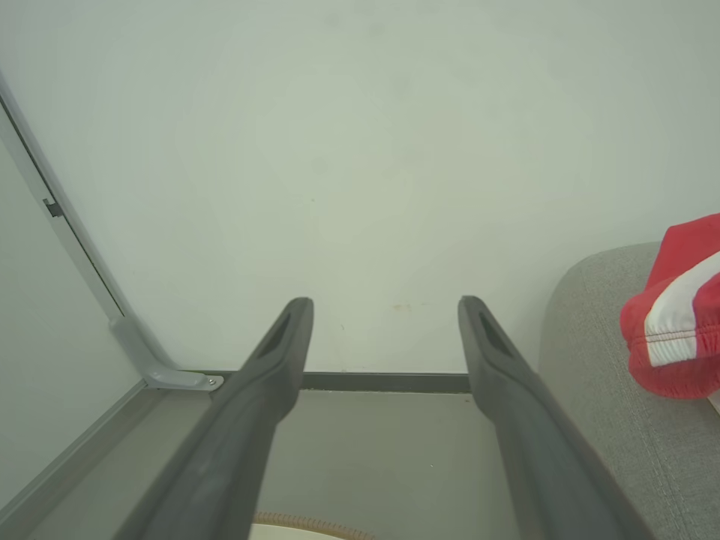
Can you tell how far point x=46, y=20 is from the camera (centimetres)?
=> approximately 60 cm
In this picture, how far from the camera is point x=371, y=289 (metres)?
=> approximately 0.65 m
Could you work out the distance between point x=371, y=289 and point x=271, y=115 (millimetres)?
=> approximately 307 mm
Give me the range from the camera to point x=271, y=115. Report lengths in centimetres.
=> approximately 57 cm
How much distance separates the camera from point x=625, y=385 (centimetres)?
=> approximately 26 cm
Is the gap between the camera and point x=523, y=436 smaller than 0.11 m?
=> yes
